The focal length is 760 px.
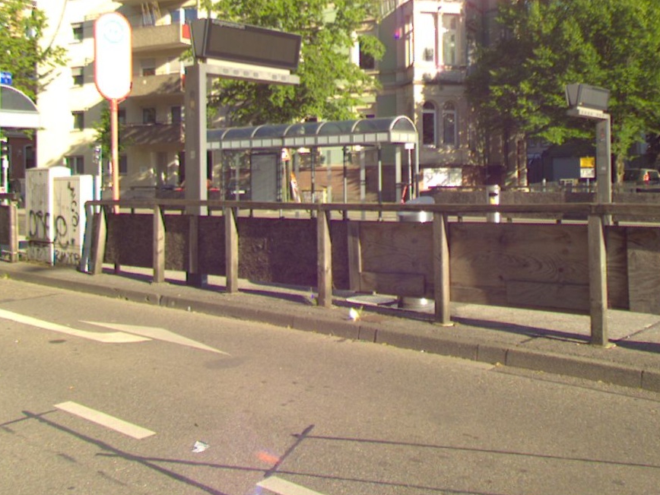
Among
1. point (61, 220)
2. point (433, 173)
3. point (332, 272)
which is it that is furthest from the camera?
point (433, 173)

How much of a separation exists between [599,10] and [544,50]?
2.67 m

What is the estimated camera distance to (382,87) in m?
37.4

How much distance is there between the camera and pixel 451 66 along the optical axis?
36350 millimetres

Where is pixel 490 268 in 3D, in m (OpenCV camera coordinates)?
(1.34, 0.17, 6.38)

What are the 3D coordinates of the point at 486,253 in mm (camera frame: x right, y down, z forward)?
(1322, 42, 6421)

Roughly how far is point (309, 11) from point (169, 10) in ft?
47.1

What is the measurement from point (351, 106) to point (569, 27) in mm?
9486

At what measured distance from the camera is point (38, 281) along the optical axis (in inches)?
414

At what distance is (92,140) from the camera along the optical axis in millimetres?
47327

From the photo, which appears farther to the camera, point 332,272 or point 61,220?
point 61,220

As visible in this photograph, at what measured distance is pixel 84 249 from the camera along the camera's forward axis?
11.0 m

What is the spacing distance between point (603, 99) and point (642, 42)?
45.5 ft

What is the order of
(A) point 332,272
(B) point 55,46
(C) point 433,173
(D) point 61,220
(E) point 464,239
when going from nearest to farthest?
(E) point 464,239, (A) point 332,272, (D) point 61,220, (C) point 433,173, (B) point 55,46

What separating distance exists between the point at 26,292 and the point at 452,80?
29.3 m

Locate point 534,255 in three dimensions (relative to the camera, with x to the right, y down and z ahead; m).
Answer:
(1.63, 0.06, 6.06)

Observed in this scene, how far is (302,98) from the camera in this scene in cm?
3439

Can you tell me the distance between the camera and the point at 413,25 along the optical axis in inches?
1396

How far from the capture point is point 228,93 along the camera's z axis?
35984 millimetres

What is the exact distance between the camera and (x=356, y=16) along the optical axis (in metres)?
33.6

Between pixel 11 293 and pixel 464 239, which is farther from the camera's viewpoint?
pixel 11 293

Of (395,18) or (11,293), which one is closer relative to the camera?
(11,293)

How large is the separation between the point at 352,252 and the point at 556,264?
2145mm
